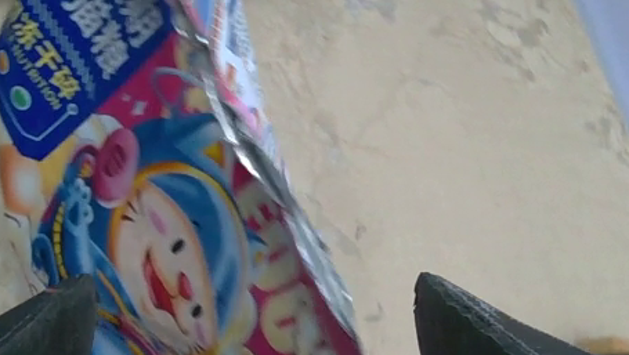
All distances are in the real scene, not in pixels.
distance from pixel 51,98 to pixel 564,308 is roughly 48.7cm
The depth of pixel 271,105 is 51.9cm.
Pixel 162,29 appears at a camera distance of 23.3cm.
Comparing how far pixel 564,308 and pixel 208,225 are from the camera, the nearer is pixel 208,225.
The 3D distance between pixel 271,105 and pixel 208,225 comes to 31.2cm.
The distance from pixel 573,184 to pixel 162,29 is 50.7cm.
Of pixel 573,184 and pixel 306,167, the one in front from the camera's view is pixel 306,167.
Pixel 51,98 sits 27.4cm from the camera.
